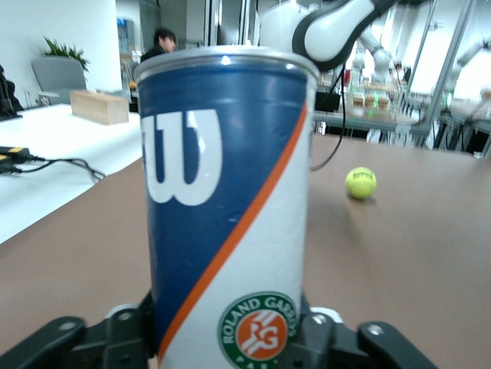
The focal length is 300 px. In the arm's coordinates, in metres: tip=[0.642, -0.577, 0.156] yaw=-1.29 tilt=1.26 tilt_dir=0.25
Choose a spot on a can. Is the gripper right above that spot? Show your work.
Can: at (225, 111)
Spot straight below the gripper: below the image
Offset right in the image ≈ -0.005 m
Offset up in the image ≈ -0.034 m (as if seen from straight overhead; perspective puts the point's pixel above the landing spot)
Image right, in the arm's axes = (cos(yaw), sin(yaw)) = (cos(-1.29), sin(-1.29)) = (0.277, -0.961)
Image up, in the arm's axes = (-sin(yaw), cos(yaw)) = (0.961, 0.277)
Move = offset right × image right + offset up × image up = -0.005 × (0.277, -0.961) + (-0.034) × (0.961, 0.277) = (-0.034, -0.005) m
New position = tip + move = (0.642, -0.577) + (-0.034, -0.005) = (0.608, -0.582) m
Length of the move = √((-0.034)² + (-0.005)²) = 0.034 m
Lined up (within 0.02 m)? 0.034 ≥ 0.02, so no
